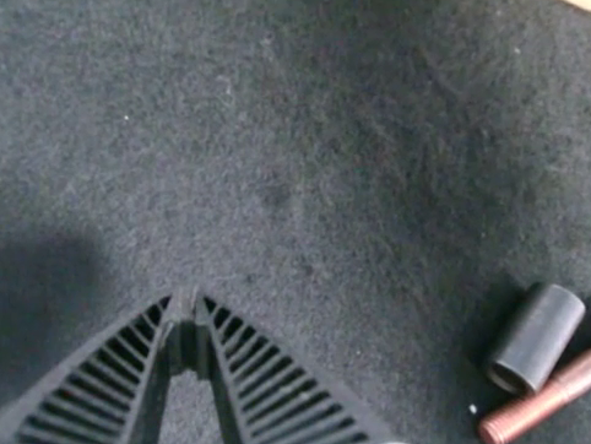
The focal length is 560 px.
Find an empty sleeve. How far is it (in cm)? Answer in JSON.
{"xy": [533, 340], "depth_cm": 16.2}
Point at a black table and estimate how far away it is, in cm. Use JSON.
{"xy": [108, 87], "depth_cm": 15.7}
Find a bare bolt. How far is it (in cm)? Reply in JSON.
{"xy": [562, 379], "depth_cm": 16.8}
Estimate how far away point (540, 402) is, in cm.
16.3
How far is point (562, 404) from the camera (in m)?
0.165
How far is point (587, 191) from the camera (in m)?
0.191
